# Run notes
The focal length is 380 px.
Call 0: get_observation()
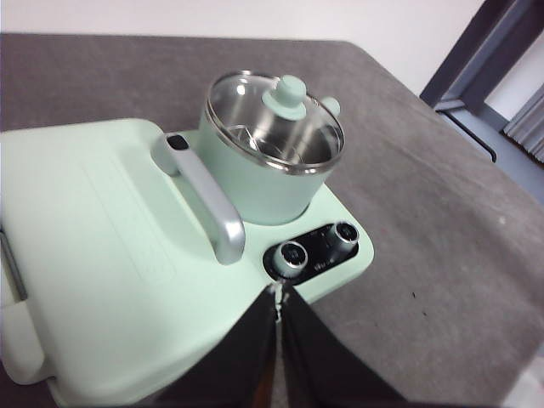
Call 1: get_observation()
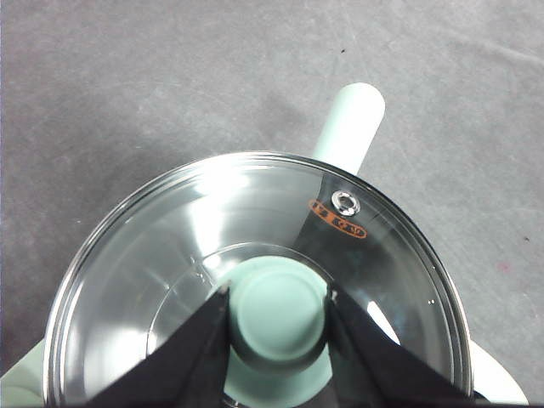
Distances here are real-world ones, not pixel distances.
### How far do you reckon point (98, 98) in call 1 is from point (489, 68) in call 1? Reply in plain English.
Roughly 15.8 in.

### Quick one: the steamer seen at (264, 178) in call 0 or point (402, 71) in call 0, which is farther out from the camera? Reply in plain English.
The more distant is point (402, 71) in call 0.

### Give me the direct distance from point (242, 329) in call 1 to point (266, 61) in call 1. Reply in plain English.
Somewhere around 13.2 in.

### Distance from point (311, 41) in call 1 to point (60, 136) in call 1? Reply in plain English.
Around 10.2 in, point to point.

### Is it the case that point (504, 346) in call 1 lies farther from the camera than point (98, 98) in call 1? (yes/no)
No.

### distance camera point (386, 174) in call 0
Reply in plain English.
About 27.2 in from the camera.

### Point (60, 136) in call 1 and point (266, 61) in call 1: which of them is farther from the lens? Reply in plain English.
Looks like point (266, 61) in call 1.

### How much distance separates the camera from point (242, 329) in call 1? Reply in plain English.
The depth is 4.2 in.

